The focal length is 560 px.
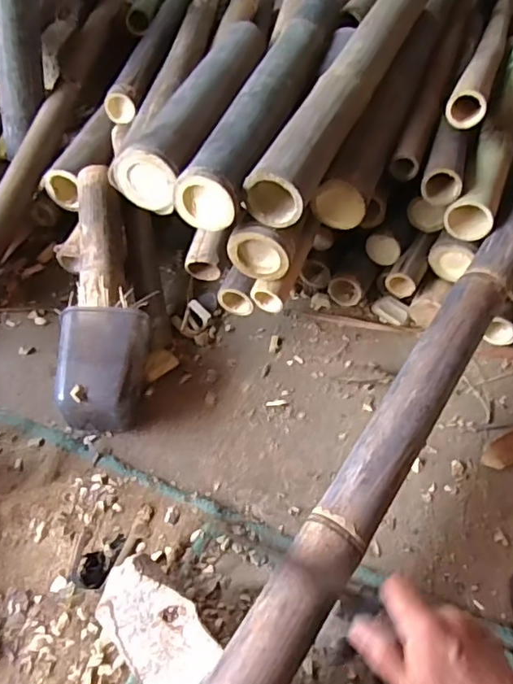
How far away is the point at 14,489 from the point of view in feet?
2.14

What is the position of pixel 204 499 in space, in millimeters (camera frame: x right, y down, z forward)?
(-61, 186, 660)

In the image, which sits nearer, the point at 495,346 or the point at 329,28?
the point at 495,346

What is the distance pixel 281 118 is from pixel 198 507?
50.3cm

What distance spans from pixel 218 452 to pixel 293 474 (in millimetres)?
99

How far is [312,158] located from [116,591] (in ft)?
1.66

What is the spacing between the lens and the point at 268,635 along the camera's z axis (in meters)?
0.48

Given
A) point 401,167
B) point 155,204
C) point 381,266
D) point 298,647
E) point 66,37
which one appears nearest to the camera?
point 298,647

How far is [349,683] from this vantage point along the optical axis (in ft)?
1.81

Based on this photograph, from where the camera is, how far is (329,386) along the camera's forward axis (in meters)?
0.78

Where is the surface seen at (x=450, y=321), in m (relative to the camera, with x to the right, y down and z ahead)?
(0.229, -0.024, 0.657)

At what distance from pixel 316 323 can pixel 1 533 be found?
1.642 feet

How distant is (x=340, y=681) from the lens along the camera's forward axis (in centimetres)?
55.3

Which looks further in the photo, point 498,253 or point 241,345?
point 241,345

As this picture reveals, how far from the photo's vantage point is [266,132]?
0.69 metres

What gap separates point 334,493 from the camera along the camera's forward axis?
55.6 centimetres

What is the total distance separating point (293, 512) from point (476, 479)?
23.7cm

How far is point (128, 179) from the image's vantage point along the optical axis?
2.173 ft

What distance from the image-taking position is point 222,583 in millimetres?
598

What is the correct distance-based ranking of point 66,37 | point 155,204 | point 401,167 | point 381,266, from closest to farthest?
point 155,204
point 401,167
point 381,266
point 66,37

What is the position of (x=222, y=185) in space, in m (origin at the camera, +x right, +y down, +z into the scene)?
(-0.038, -0.173, 0.614)

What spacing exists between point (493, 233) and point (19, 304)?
2.252 ft

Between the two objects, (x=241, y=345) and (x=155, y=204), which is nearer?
(x=155, y=204)
